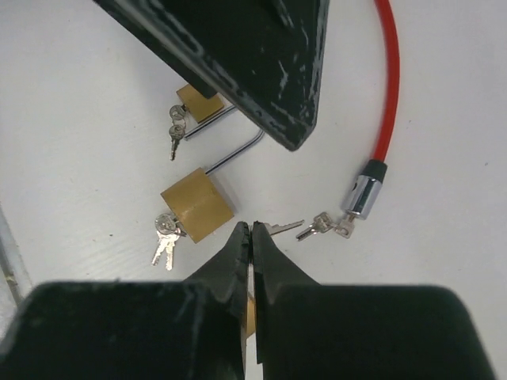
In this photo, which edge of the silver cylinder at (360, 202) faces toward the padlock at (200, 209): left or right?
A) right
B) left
B
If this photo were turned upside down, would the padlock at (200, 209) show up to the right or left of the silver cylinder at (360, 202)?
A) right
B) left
A
